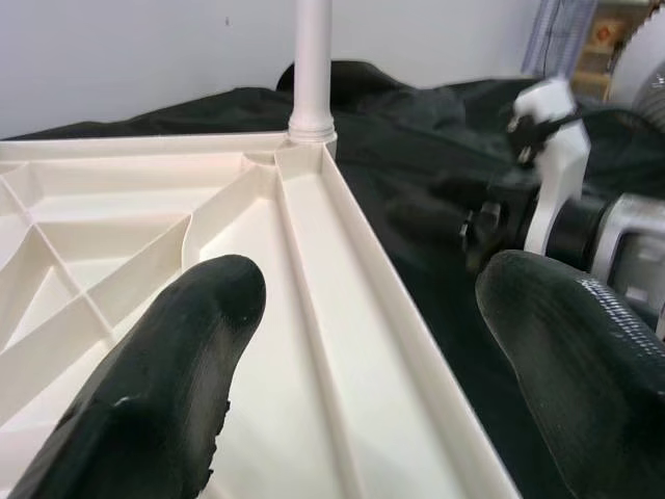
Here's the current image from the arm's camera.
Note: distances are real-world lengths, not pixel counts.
| the spot at x=149, y=116–the spot at x=339, y=189 distance | 13 inches |
| the spot at x=593, y=271–the spot at x=610, y=442 distance | 8 inches |
| the spot at x=420, y=387–the spot at x=512, y=254 distance | 4 inches |
| the spot at x=512, y=254 distance from lens | 4 inches |
| the spot at x=593, y=271 depth value | 9 inches |
| the spot at x=339, y=189 camera range | 12 inches |
